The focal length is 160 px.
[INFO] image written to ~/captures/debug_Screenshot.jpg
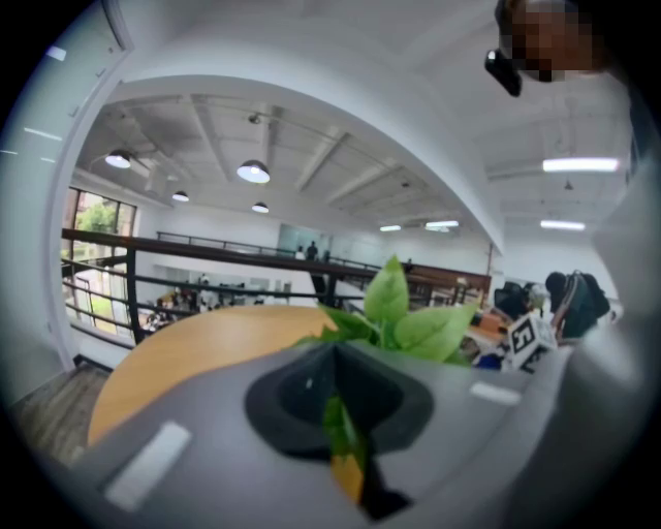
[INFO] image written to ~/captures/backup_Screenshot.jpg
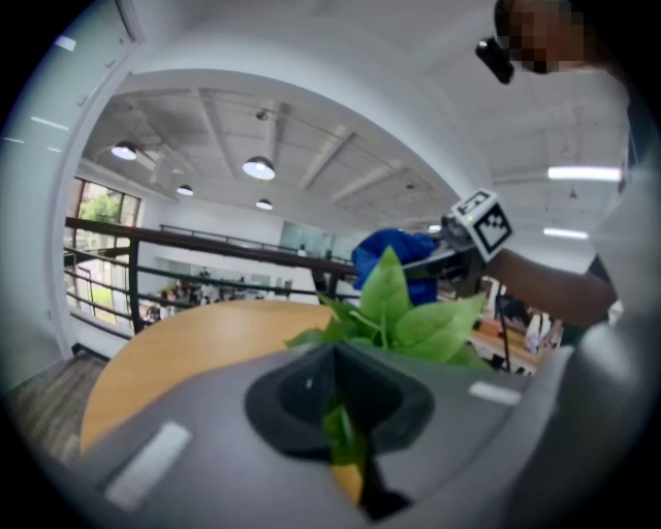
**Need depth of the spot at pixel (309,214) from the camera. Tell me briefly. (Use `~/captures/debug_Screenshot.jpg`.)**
Roughly 21.5 ft from the viewpoint.

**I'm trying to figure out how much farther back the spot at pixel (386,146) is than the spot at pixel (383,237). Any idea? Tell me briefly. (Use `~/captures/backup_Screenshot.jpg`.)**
3.1 ft, approximately.

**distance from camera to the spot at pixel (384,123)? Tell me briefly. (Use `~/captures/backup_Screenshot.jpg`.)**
3.3 ft or so.

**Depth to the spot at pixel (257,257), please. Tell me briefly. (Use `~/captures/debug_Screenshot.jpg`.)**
Looks like 2.8 ft.

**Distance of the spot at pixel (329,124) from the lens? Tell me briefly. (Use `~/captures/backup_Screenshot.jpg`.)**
It's 8.2 ft away.

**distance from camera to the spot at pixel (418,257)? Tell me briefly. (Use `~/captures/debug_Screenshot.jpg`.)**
It's roughly 20.9 ft from the lens.

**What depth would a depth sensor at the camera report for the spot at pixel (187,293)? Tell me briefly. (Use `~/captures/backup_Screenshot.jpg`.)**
Depth: 16.3 ft.

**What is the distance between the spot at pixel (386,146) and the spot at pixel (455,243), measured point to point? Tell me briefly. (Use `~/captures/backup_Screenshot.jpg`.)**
Around 4.9 ft.

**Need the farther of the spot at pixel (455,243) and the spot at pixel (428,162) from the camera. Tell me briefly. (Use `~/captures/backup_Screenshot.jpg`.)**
Looks like the spot at pixel (428,162).

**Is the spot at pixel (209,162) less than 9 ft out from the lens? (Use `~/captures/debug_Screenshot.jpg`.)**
Nope

